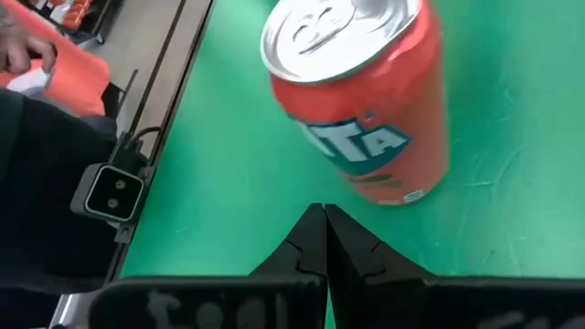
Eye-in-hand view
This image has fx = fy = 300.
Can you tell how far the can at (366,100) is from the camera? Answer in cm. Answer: 10.1
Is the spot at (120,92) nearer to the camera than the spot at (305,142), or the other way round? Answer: spot at (305,142)
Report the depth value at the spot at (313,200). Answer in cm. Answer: 21.0
